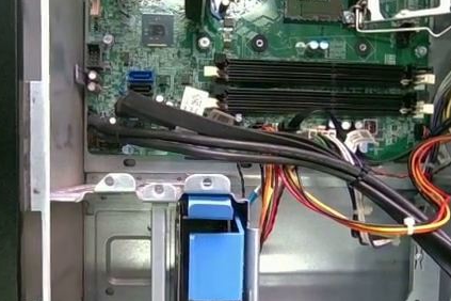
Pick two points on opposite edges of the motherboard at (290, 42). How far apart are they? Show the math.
Physical size ~ 24.6 cm
Opposite edges: (87, 41), (429, 44)
Apparent size = sqrt((429 - 87)**2 + (44 - 41)**2) = 342 px
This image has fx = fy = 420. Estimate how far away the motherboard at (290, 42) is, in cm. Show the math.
Distance = focal length * physical size / apparent size = 420 * 24.6 / 342 = 30.2 cm
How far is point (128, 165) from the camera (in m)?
0.30
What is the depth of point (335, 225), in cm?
32.8
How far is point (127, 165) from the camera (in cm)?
30.5
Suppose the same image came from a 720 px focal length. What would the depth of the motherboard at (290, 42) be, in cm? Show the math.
Distance = focal length * physical size / apparent size = 720 * 24.6 / 342 = 51.8 cm
